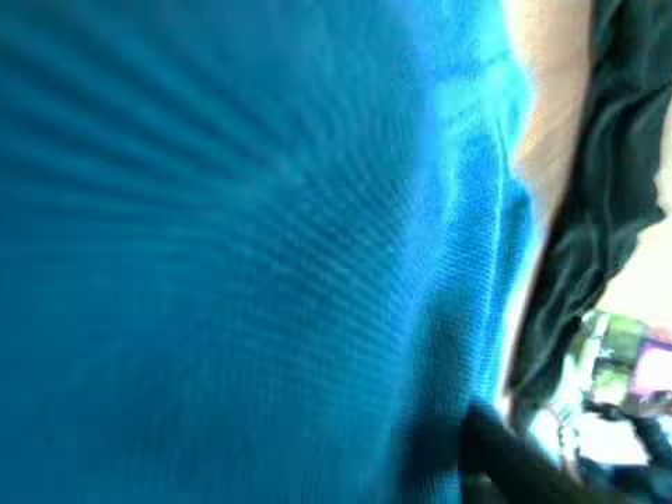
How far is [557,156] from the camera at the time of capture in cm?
39.2

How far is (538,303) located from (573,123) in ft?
0.55

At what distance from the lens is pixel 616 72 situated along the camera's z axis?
41.8 cm

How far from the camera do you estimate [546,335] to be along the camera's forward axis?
462 millimetres

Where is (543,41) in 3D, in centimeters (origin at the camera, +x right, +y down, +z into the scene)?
(12.3, -12.6, 27.9)

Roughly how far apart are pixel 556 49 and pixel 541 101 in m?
0.04

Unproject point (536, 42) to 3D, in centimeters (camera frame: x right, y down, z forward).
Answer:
(11.4, -11.9, 26.5)

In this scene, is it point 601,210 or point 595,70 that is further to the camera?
point 601,210

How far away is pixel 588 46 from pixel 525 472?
42.7 centimetres

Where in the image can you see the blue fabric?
(133, 210)

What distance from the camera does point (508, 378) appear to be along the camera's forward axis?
0.45 meters

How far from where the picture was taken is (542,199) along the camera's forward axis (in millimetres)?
380

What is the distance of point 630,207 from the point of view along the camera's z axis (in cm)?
49.1

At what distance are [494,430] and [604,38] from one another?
0.43 m

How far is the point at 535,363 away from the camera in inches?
18.14

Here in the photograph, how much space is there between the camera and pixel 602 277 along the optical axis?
0.51 metres
